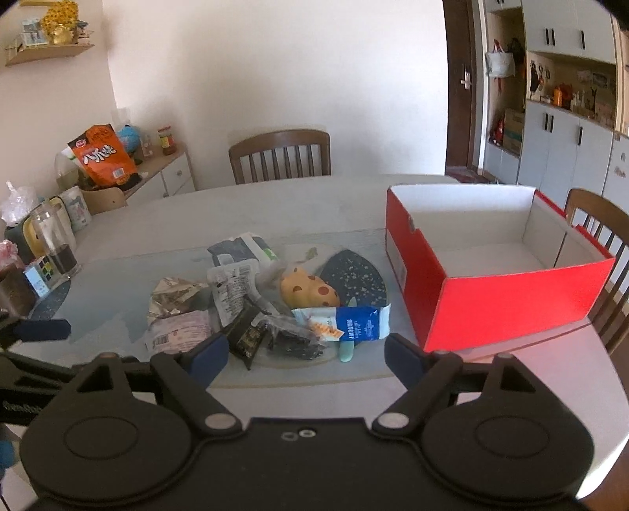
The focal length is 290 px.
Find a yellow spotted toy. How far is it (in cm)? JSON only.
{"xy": [308, 293], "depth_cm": 32.6}
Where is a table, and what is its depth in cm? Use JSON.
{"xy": [288, 206], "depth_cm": 61.4}
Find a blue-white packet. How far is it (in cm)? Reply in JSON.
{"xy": [346, 324], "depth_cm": 28.9}
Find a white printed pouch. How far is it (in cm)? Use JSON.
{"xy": [232, 289], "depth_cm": 35.0}
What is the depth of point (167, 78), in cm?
104.3
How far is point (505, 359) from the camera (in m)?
0.077
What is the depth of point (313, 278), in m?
0.345
